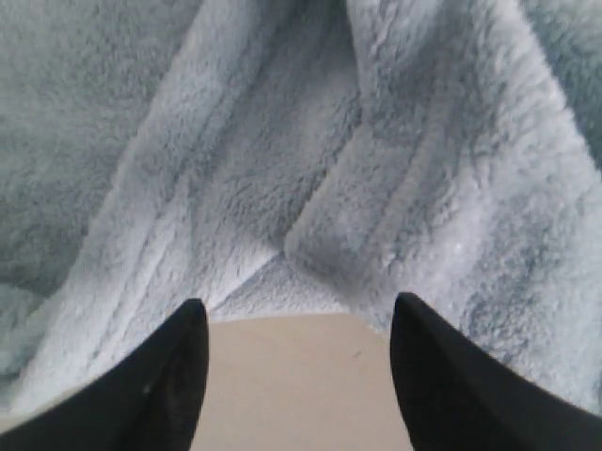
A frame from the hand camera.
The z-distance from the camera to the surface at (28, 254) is 179 mm.
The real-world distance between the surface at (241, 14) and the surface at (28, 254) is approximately 120 mm.
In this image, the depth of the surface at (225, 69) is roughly 164 mm.
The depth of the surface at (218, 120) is 167 mm.
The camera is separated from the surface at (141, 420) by 72 mm.
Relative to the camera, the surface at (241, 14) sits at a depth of 161 mm.
